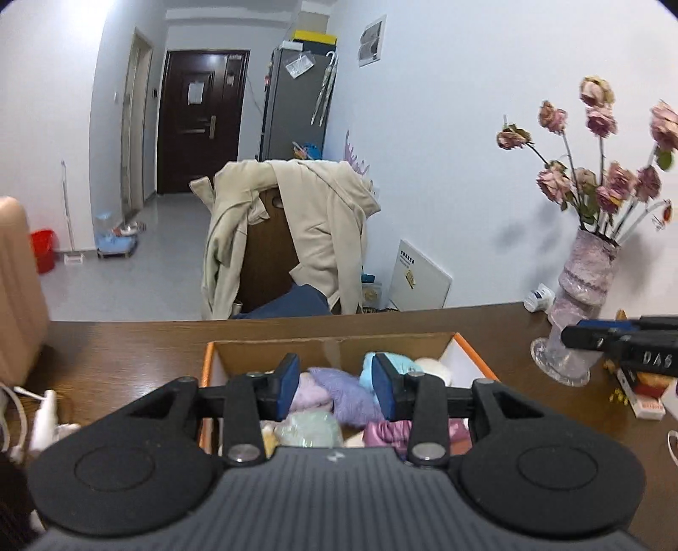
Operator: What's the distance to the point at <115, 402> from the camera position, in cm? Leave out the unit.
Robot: 30.1
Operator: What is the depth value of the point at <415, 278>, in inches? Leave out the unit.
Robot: 56.3
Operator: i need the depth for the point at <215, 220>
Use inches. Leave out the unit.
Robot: 35.4
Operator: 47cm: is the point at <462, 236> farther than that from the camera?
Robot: yes
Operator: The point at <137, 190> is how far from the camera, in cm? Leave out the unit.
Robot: 320.5
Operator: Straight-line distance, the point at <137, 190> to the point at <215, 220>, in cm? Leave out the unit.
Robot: 326.2
